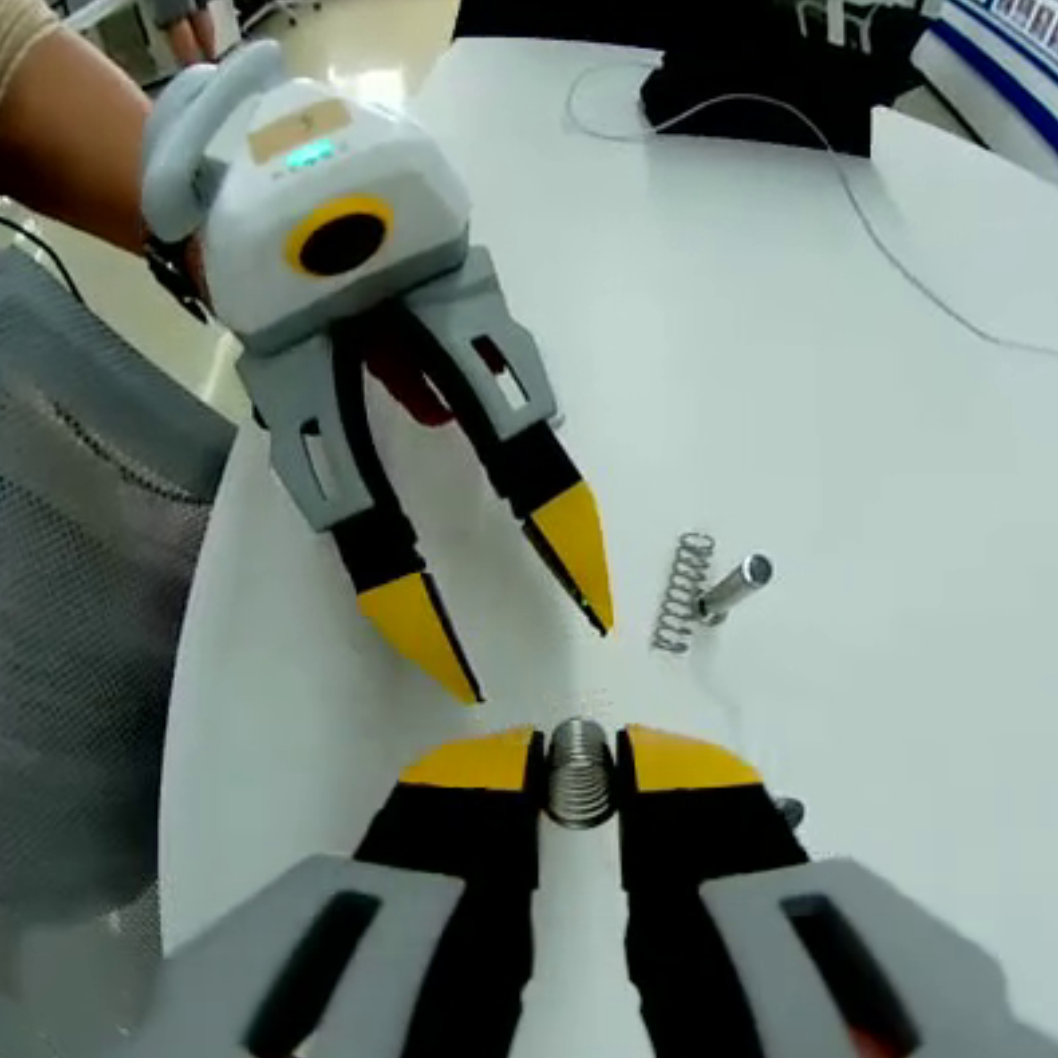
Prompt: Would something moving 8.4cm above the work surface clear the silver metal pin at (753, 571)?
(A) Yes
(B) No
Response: A

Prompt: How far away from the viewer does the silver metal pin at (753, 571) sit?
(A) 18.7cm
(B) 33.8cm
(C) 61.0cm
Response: A

